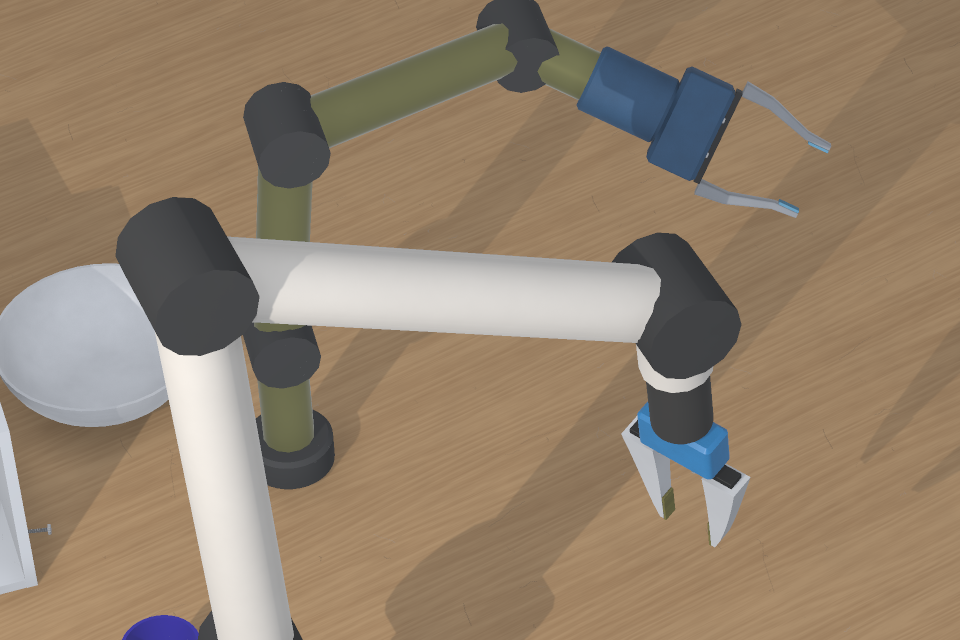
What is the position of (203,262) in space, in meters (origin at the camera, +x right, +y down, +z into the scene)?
(-0.186, -0.039, 2.141)

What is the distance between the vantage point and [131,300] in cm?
301.7

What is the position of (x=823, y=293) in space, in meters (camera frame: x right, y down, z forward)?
(0.328, -0.025, 3.045)

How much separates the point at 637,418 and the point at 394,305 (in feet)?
1.235

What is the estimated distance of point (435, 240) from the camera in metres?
3.114

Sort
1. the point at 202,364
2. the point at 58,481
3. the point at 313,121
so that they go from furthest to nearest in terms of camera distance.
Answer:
the point at 58,481
the point at 313,121
the point at 202,364

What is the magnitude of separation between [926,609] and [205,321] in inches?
33.92

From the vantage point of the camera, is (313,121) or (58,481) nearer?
(313,121)

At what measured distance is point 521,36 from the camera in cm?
278.3

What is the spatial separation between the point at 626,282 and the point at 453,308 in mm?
144

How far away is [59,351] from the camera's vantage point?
300.3 centimetres

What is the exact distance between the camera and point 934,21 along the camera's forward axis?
333.9cm

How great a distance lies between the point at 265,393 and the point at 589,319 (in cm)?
58.1

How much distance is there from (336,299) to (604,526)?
68.9 cm

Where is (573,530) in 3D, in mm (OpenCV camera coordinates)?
(83, 187, 2834)

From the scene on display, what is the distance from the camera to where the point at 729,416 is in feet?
9.614

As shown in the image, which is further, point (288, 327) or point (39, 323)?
point (39, 323)

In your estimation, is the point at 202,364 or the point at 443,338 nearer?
the point at 202,364

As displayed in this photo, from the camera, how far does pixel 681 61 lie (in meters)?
3.302

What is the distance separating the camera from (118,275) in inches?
118.56

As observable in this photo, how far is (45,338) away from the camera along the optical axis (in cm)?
300.0

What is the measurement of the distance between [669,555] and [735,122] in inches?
23.35

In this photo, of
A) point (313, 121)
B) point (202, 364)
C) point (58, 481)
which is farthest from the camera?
point (58, 481)
